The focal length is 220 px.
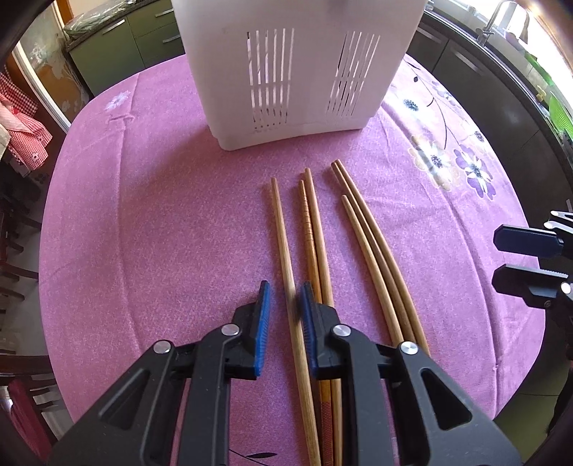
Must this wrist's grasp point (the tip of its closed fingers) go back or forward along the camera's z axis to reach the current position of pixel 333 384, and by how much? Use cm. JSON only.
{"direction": "back", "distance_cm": 2.3}

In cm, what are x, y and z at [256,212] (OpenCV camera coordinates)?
(-1.8, -1.5, 14.5)

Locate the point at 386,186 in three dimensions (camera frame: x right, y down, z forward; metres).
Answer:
(0.080, -0.037, 0.157)

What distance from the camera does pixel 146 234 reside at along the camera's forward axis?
0.14 m

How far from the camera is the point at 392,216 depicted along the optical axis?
0.15m

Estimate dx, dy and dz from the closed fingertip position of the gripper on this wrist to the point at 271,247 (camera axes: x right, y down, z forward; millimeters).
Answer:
(-8, -27, 8)

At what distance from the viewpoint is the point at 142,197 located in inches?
5.75

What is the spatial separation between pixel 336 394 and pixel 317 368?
0.222 feet

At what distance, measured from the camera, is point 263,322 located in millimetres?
88

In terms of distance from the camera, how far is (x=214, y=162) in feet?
0.52

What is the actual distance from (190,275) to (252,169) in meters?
0.09

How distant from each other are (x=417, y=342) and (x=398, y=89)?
0.28 m

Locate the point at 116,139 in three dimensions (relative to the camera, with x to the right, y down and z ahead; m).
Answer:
(-0.178, -0.101, 0.167)

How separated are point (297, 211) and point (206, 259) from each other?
0.07 metres

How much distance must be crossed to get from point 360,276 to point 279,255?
54mm

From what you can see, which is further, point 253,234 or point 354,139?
point 354,139

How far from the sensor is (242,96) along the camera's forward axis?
0.11 metres

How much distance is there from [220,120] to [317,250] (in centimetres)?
10.5

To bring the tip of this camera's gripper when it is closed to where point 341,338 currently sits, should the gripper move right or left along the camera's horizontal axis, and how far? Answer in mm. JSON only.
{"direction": "right", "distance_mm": 21}

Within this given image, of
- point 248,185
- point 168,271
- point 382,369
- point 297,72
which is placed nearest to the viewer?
point 382,369

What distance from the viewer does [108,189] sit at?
0.486ft

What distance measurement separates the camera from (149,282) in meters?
0.13

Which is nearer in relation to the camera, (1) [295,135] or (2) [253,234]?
(2) [253,234]

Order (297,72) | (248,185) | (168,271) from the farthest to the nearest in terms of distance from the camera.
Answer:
1. (248,185)
2. (168,271)
3. (297,72)

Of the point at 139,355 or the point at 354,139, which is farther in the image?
the point at 354,139

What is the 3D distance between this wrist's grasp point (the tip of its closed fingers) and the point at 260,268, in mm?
20

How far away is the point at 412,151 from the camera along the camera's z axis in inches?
6.70
